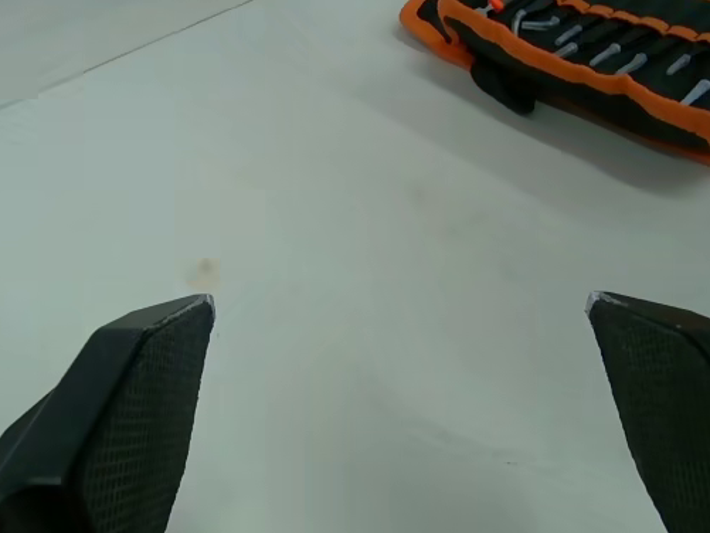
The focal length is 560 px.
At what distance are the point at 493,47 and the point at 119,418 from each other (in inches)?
9.82

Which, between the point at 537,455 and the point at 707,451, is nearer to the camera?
the point at 707,451

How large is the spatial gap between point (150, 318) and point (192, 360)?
0.01 metres

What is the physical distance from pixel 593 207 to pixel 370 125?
102mm

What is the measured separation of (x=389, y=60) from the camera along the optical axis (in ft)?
0.95

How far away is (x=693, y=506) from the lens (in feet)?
0.24

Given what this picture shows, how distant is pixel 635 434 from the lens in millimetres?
87

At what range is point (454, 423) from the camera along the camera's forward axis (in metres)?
0.16

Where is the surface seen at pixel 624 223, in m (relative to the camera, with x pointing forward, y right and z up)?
(0.215, 0.105, 0.017)

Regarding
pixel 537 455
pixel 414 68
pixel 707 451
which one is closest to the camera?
pixel 707 451

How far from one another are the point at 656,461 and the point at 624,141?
203 mm

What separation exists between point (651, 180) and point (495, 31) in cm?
9.7

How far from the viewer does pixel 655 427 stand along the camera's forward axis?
81 millimetres

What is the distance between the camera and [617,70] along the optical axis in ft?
0.90

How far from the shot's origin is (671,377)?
77mm

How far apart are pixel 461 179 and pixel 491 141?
0.101 feet

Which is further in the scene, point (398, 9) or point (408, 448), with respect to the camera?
point (398, 9)

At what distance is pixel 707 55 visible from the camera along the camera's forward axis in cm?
28.2

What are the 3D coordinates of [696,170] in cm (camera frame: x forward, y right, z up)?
(23.6, 14.6, 4.1)

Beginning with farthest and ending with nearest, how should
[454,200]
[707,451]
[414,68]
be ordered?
[414,68] > [454,200] > [707,451]

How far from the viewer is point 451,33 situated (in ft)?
0.93

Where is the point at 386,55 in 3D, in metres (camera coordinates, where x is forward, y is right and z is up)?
(0.291, 0.016, 0.111)

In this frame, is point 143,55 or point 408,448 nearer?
point 408,448
